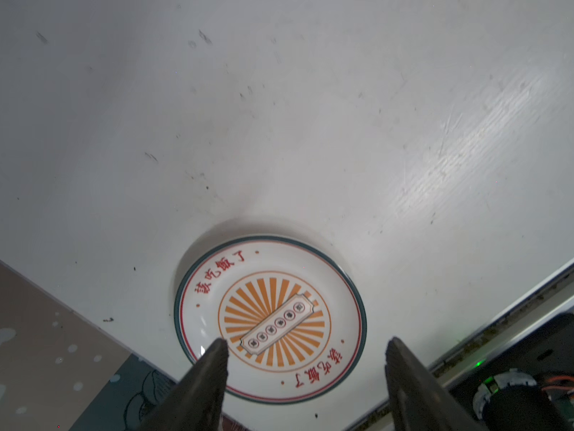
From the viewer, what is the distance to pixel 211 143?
204mm

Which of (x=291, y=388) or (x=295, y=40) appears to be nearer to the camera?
(x=295, y=40)

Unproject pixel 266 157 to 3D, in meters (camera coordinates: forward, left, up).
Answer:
(0.202, 0.017, 0.045)

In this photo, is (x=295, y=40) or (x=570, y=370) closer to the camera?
(x=295, y=40)

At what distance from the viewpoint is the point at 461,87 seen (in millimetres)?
167

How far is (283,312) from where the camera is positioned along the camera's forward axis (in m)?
0.238

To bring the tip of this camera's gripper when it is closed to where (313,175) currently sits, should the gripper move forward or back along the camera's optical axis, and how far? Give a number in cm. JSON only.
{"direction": "forward", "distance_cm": 10.6}

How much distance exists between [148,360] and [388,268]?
27.6 cm

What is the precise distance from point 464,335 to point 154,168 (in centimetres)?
32.6

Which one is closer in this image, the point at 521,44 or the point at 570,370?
the point at 521,44

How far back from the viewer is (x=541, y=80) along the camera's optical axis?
15.9cm

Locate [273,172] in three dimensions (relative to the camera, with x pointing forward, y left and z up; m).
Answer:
(0.205, 0.010, 0.034)

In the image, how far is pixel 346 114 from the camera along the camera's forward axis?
0.601 ft

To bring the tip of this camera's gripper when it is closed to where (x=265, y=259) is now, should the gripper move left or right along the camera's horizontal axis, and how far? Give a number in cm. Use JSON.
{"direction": "left", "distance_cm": 2.5}

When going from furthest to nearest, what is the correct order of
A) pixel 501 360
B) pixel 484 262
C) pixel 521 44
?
pixel 501 360
pixel 484 262
pixel 521 44

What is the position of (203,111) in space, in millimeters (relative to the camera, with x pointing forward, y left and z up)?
(197, 65, 77)

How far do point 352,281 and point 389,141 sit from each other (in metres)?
0.122

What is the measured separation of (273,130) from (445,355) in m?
0.269

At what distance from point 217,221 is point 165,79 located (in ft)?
0.367

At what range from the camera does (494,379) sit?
23.3cm

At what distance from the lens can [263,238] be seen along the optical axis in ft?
0.692

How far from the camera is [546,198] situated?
18.2 cm

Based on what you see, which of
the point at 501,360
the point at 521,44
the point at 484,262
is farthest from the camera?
the point at 501,360

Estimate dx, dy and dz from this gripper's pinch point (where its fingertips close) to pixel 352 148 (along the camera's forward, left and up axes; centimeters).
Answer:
(9.6, -4.6, 9.9)

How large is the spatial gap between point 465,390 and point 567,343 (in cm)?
10.4

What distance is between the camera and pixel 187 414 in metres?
0.067

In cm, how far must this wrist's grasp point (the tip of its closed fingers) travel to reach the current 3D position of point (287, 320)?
15.3
